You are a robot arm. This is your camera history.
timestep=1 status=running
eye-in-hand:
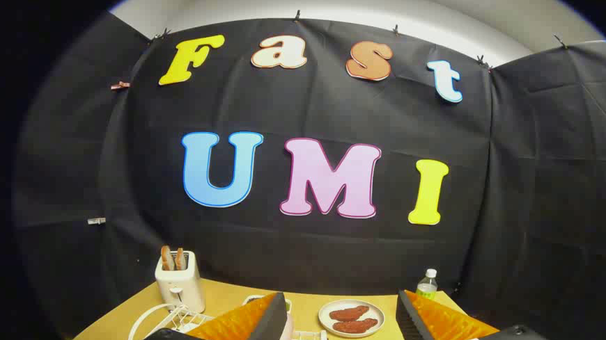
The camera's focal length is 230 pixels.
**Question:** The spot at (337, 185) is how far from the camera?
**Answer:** about 31.6 inches

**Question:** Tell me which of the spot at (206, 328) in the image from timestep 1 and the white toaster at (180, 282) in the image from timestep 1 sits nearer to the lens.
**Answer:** the spot at (206, 328) in the image from timestep 1

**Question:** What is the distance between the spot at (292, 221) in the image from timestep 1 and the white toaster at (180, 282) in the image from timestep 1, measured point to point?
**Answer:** about 17.7 inches

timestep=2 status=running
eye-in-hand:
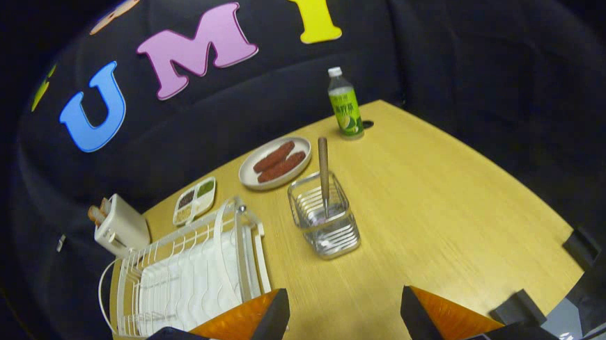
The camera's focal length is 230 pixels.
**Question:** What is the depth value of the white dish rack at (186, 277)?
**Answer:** about 14.6 inches

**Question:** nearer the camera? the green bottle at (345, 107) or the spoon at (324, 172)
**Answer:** the spoon

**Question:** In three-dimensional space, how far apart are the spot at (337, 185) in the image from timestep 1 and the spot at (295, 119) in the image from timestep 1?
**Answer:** about 12.3 inches

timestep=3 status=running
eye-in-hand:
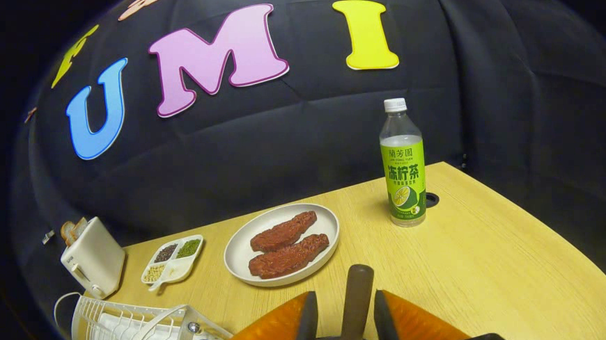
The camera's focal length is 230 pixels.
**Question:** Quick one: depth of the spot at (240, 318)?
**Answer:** about 8.5 inches

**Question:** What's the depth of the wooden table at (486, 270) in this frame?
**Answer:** about 6.5 inches

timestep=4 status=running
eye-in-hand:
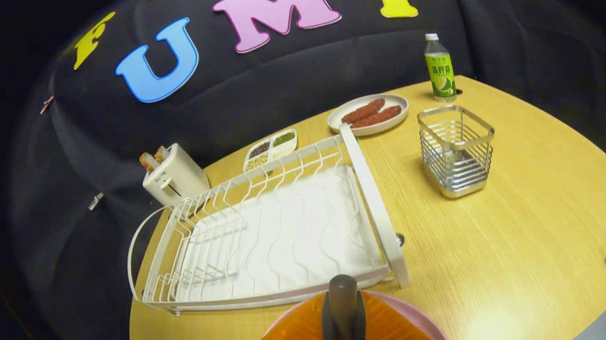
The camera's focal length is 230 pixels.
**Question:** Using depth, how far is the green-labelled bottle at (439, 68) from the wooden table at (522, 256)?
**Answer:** about 18.2 inches

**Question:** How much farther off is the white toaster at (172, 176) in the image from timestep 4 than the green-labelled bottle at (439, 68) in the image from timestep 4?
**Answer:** about 3.0 inches

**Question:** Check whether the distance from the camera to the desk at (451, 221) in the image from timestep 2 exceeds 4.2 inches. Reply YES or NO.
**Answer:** YES

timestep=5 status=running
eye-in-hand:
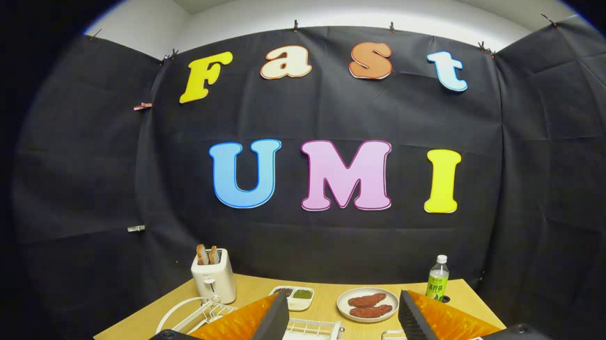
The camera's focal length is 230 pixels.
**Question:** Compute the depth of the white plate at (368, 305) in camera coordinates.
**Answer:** about 21.7 inches

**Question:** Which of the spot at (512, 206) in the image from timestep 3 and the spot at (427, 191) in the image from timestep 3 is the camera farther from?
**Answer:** the spot at (427, 191) in the image from timestep 3

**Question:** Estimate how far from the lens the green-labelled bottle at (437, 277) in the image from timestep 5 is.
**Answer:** about 18.9 inches

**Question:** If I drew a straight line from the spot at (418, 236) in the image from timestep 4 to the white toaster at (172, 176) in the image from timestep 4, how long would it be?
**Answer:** about 20.1 inches

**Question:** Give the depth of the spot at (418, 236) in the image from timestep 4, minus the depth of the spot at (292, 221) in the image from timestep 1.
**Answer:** -22.0 inches

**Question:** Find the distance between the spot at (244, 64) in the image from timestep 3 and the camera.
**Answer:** about 19.5 inches

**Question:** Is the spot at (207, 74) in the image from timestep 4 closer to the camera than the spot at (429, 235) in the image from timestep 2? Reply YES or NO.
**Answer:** NO

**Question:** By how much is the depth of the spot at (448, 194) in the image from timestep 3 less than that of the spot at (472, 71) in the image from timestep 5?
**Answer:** 18.8 inches

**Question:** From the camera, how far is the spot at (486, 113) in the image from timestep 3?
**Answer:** about 20.6 inches

